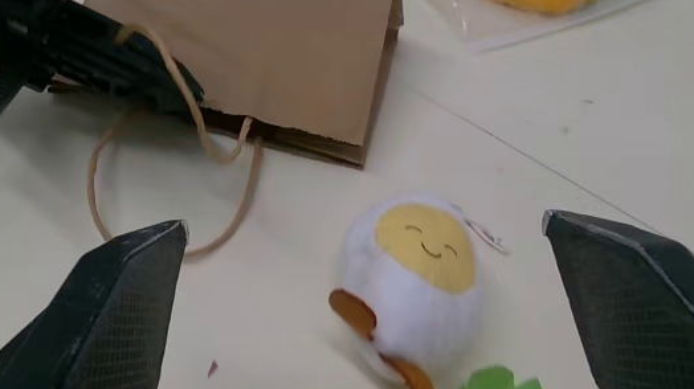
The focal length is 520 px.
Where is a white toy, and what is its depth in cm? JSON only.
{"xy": [408, 297], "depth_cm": 19.3}
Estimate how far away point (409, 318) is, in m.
0.190
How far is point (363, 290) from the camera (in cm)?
20.3
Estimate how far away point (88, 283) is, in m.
0.071
